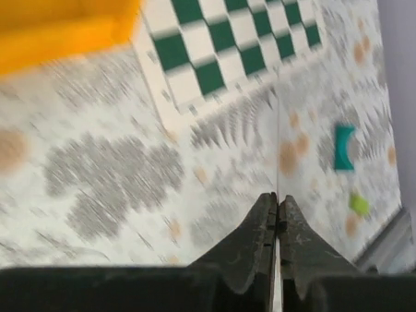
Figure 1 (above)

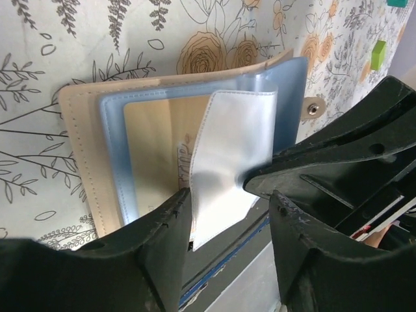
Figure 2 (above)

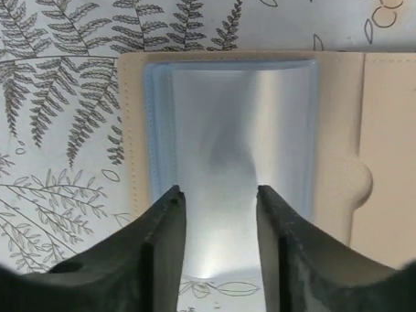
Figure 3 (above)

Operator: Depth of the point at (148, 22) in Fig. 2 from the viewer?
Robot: 12.4 centimetres.
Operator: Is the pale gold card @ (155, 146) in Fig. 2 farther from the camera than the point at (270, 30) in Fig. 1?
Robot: No.
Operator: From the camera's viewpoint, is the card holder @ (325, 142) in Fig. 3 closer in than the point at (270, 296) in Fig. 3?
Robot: No.
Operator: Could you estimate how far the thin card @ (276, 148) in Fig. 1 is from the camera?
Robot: 51.5 centimetres.
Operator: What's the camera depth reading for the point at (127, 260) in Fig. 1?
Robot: 37.3 centimetres.
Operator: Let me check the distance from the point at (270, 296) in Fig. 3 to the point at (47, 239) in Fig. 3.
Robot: 13.3 centimetres.
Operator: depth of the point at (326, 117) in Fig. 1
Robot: 59.8 centimetres.
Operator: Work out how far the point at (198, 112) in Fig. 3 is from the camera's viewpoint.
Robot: 16.0 centimetres.
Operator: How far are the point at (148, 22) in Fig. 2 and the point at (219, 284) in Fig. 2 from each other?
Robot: 27.9 centimetres.
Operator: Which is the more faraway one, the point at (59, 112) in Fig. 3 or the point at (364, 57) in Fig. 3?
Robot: The point at (59, 112) in Fig. 3.
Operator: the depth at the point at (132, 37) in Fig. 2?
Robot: 12.2 centimetres.
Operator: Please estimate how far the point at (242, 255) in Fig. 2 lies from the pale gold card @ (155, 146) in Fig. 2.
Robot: 24.2 centimetres.
